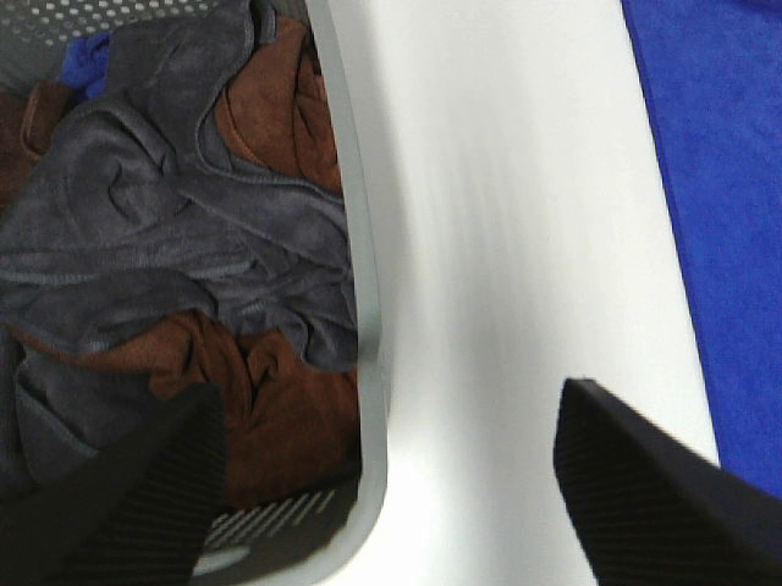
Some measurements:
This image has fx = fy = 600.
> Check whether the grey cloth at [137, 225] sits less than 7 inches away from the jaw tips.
Nope
